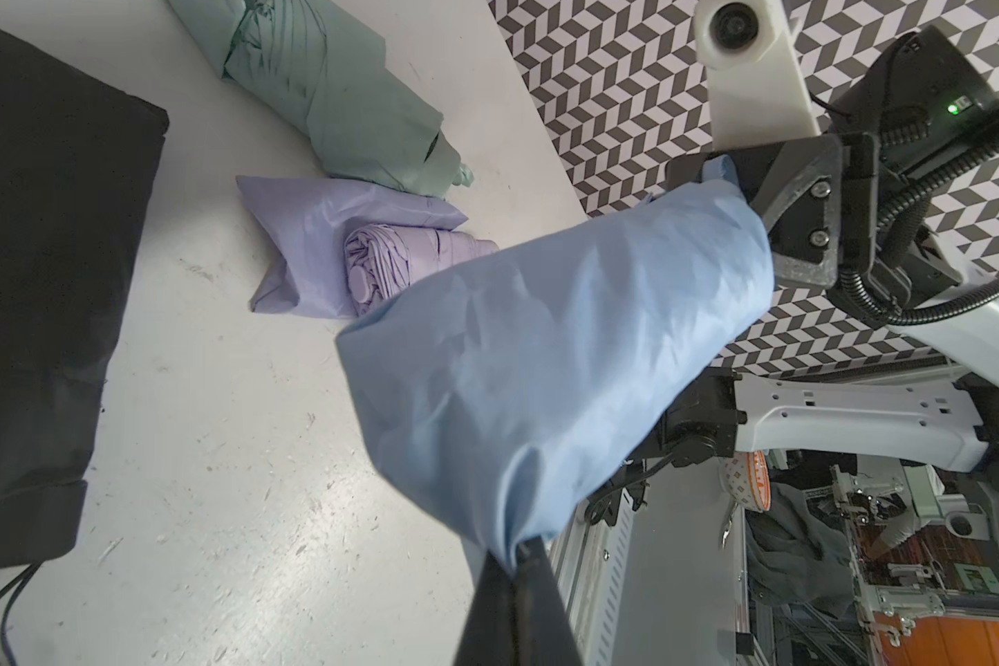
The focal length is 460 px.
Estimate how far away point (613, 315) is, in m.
0.115
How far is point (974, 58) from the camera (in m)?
0.510
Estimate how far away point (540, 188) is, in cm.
57.8
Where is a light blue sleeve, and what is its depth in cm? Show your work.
Pixel: (565, 353)
Edge pixels: (483, 257), (657, 420)
Size in the image = sqrt((657 - 483)^2 + (420 - 257)^2) = 238 px
Actual size ≈ 5.6 cm
Depth = focal length * actual size / size in the image = 460 * 5.6 / 238 = 10.8 cm
